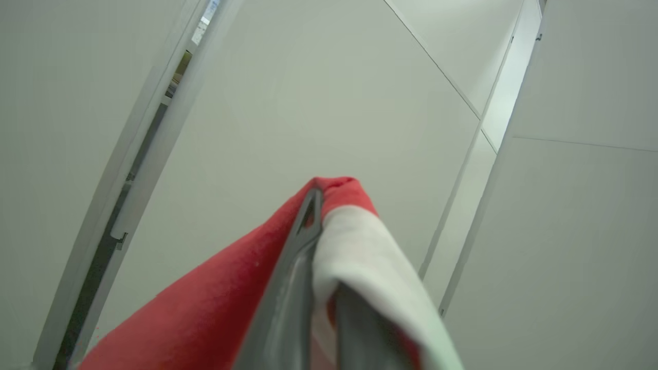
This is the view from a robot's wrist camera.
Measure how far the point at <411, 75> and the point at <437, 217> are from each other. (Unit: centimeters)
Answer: about 65.5 cm
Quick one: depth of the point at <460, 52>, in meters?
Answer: about 0.876 m
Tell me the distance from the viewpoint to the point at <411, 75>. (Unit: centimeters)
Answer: about 79.2 cm
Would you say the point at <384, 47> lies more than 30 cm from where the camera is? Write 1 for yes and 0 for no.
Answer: 1
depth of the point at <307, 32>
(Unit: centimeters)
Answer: about 55.6 cm
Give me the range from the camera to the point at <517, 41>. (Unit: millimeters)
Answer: about 1093 mm
